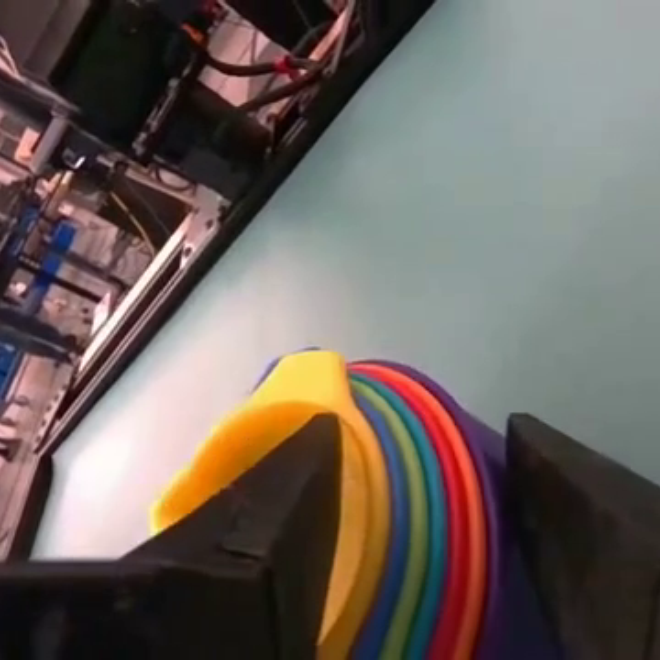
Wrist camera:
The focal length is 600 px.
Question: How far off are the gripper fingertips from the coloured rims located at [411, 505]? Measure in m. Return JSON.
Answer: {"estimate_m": 0.02}

